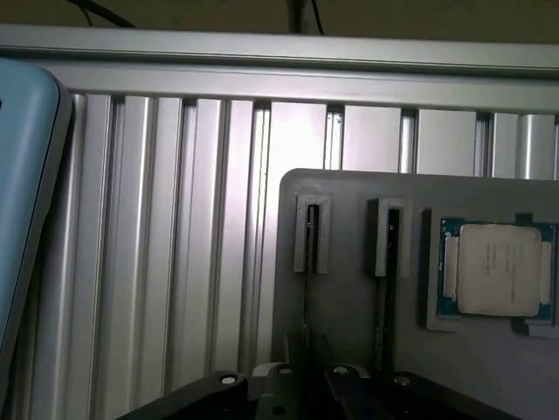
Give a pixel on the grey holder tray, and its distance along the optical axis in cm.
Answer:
(350,193), 17.7 cm

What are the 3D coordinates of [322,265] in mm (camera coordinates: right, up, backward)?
(21, -24, -161)

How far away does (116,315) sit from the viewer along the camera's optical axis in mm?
183

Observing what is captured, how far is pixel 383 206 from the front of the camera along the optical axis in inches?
6.35

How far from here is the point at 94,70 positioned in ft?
0.616

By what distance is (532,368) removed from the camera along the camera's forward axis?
0.564ft

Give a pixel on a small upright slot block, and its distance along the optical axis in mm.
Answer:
[312, 231], 162 mm

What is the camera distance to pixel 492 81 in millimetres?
184

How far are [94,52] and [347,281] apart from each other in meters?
0.184

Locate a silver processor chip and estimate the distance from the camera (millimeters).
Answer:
[495, 269], 162 millimeters

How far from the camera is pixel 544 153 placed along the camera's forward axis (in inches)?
7.09

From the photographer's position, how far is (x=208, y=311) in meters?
0.182

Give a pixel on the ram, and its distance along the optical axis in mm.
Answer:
(307,293), 175 mm

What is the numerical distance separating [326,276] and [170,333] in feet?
0.290

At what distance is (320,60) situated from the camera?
0.602 ft

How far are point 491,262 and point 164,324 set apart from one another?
167 millimetres

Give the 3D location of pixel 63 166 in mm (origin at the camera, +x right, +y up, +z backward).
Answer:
(-117, 26, -185)

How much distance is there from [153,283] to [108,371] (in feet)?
0.173
